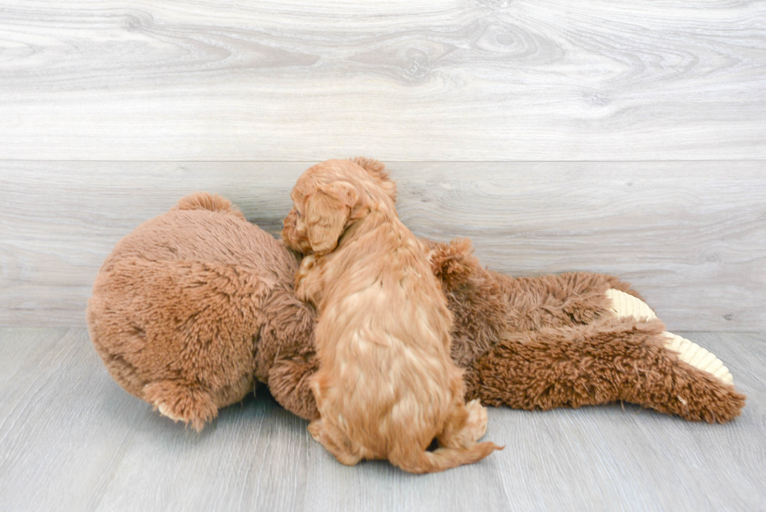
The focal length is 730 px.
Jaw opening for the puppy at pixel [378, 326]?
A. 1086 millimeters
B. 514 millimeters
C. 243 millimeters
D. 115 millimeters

D

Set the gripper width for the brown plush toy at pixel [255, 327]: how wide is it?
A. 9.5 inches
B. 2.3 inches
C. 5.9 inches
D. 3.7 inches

A

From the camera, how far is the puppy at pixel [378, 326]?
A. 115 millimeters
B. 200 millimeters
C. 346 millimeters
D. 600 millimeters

D

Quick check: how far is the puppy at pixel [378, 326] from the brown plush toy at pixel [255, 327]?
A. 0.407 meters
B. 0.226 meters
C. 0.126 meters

C

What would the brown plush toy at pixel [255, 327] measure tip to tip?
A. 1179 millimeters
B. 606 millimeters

B

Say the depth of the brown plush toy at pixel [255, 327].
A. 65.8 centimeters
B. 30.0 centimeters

A

